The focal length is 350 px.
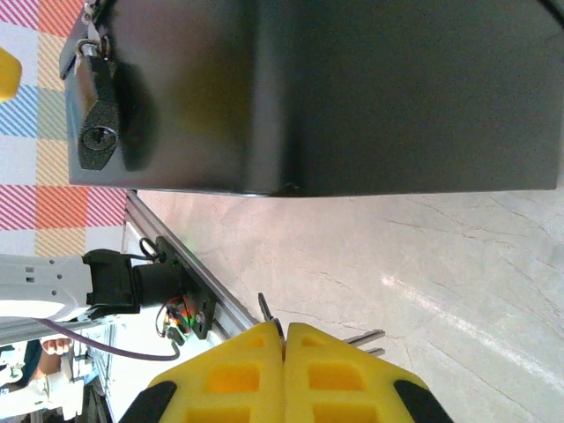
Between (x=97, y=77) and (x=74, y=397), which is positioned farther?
(x=74, y=397)

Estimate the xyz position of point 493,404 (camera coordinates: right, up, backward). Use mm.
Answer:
(119, -106, -190)

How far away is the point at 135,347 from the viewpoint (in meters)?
0.712

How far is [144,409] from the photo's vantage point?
56 millimetres

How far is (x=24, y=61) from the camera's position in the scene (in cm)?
56.1

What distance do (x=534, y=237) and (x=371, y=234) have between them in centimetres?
10.0

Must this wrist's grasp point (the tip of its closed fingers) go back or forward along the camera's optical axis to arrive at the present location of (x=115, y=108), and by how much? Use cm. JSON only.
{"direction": "forward", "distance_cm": 2.3}

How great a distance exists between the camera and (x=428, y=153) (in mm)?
89

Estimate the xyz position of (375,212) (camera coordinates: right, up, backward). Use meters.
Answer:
(0.070, 0.000, -0.248)

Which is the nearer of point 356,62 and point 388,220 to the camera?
point 356,62

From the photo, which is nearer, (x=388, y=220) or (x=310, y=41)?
(x=310, y=41)

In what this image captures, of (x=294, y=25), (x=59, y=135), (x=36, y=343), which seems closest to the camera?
(x=294, y=25)

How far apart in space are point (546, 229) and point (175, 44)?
0.613 ft

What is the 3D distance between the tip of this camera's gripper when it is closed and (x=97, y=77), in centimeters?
10.6

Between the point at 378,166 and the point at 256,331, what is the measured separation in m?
0.048

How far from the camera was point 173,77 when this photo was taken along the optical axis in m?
0.086

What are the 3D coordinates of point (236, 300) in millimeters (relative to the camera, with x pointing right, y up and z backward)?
(-48, -102, -401)

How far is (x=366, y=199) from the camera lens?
0.837 feet

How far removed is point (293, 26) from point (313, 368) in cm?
6.5

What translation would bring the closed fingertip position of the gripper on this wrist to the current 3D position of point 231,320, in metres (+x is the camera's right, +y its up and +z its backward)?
(-0.056, -0.092, -0.314)

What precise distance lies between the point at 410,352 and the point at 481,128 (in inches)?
6.75

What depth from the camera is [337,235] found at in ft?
0.907

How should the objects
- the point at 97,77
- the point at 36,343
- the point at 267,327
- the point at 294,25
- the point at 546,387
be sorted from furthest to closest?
the point at 36,343
the point at 546,387
the point at 97,77
the point at 267,327
the point at 294,25

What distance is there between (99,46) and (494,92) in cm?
14.4

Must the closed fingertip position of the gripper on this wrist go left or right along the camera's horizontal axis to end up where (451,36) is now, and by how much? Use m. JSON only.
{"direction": "right", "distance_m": 0.045}

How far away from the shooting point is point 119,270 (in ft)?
1.418

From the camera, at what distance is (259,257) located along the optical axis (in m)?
0.361
